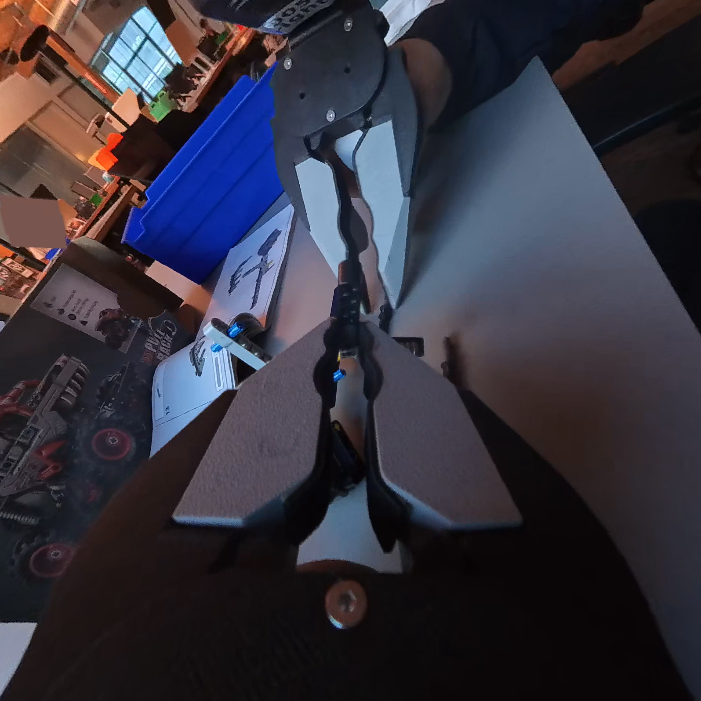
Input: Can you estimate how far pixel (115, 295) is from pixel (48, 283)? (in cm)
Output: Looks like 5.2 cm.
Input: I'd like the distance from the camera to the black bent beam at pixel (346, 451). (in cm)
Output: About 17.1 cm from the camera.
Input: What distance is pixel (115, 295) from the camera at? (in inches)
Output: Estimated at 13.6 in.
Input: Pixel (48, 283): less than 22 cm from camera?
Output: no
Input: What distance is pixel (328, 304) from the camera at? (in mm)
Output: About 276 mm from the camera.
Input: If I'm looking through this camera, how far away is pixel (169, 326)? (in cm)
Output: 37.2 cm or so.
